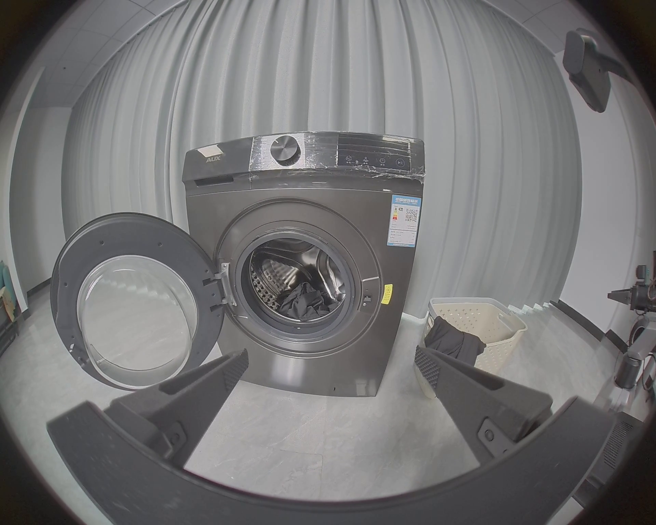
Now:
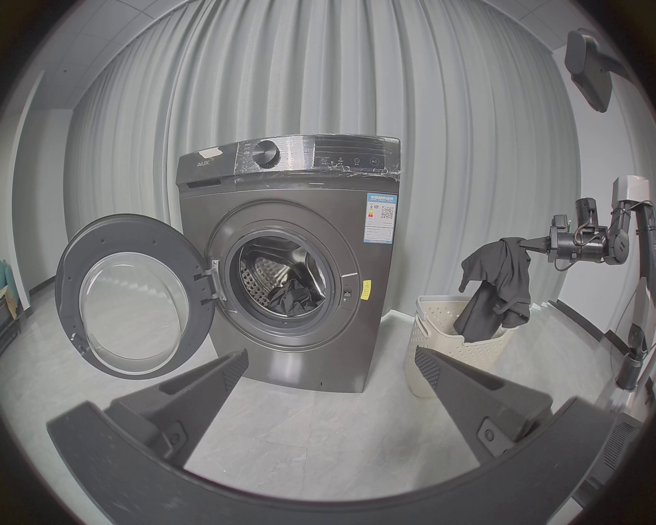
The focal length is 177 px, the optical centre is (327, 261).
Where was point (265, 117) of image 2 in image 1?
[272, 115]
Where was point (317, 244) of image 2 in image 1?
[338, 247]
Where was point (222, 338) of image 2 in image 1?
[230, 344]
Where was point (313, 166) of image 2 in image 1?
[336, 165]
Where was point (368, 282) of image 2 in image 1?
[389, 286]
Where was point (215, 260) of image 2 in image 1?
[225, 264]
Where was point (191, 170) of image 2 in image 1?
[199, 166]
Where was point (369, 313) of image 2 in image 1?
[387, 317]
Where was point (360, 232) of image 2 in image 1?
[383, 235]
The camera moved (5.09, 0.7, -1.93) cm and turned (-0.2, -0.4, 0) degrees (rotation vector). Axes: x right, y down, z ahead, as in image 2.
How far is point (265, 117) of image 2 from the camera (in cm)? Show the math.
Same point in image 1: (272, 115)
Lens distortion: too large to triangulate
Depth by eye: about 77.9 cm
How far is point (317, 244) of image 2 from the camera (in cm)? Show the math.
Same point in image 1: (338, 247)
Lens distortion: small
With the camera's turn undone = (338, 247) rotated by (0.2, 0.4, 0) degrees = (339, 246)
Parallax in x = 339 - 317 = 22 px
Pixels from centre = 339 - 327 = 12 px
Depth = (focal length * move right - pixels from centre * move ahead) / parallax = (177 * 5.09 - 12 * (-1.93)) / 22 = (900.93 - (-23.16)) / 22 = 924.09 / 22 = 42.0 cm
